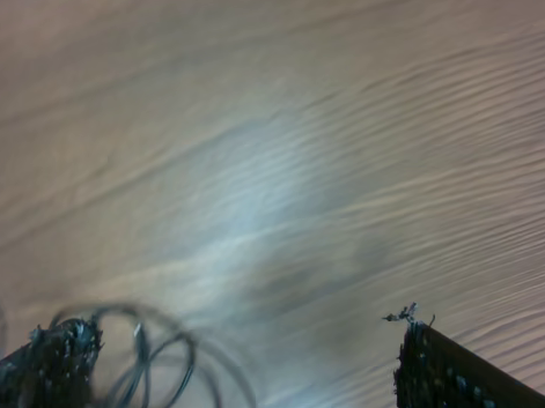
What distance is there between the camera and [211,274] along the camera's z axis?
0.391 metres

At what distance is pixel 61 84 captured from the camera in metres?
0.411

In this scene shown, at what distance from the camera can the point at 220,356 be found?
0.382 meters

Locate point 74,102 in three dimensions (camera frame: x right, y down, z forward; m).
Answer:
(-0.223, -0.114, 0.409)

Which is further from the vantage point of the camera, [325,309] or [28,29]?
[28,29]

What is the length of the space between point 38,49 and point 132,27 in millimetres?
111

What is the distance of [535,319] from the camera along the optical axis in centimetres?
39.5

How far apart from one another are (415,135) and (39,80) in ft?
1.395

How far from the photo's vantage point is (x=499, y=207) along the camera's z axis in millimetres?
408

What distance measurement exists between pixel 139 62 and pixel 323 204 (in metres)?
0.260

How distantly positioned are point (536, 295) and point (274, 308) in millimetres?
269

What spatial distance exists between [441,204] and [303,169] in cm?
15.0

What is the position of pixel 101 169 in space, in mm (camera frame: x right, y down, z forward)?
(-188, -38, 401)

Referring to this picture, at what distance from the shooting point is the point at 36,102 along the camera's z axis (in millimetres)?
408

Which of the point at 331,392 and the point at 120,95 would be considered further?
the point at 120,95

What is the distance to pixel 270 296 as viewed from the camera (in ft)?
1.281

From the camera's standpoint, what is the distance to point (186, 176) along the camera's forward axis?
402mm

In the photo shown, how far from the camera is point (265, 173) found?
0.405m

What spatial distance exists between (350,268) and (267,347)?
11.7cm

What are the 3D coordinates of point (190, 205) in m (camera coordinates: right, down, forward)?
(-0.088, 0.001, 0.399)
